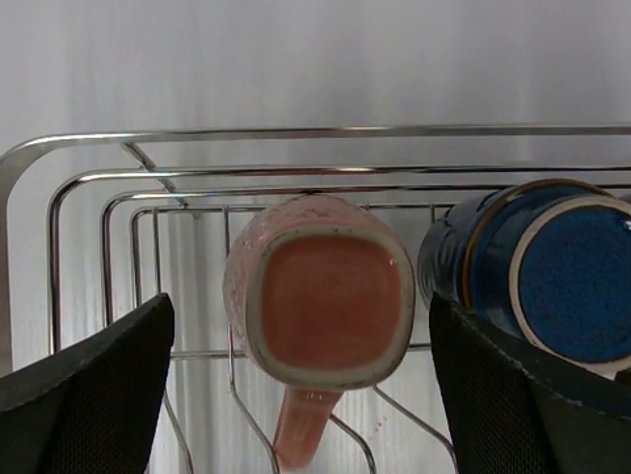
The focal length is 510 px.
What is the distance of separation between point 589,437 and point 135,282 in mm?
209

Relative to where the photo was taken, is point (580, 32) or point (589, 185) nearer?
point (589, 185)

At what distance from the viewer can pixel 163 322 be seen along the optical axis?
0.450ft

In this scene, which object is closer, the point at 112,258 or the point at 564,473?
the point at 564,473

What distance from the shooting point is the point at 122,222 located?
9.38 inches

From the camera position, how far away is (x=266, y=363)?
0.130 m

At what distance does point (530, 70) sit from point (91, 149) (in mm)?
213

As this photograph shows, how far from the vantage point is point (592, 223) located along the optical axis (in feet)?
0.478

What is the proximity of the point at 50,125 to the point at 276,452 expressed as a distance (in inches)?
7.06

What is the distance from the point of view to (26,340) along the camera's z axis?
23.8 centimetres

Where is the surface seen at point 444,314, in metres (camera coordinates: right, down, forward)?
(0.033, 0.020, 0.133)

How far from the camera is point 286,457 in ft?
0.537

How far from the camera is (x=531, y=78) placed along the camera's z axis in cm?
24.9

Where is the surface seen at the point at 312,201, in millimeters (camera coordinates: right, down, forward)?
(-1, -10, 142)

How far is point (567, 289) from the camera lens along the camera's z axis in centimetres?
14.6

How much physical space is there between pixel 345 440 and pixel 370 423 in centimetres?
1.5

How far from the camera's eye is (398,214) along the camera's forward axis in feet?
0.794

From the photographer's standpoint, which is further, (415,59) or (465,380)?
(415,59)

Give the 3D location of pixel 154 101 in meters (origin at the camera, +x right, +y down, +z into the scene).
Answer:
(-0.076, -0.063, 0.238)

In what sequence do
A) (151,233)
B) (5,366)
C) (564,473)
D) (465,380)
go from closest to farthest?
(564,473) < (465,380) < (5,366) < (151,233)

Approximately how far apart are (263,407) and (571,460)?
19.3 cm

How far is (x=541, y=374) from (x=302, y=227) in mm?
65

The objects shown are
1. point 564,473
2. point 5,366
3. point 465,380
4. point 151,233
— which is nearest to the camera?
point 564,473
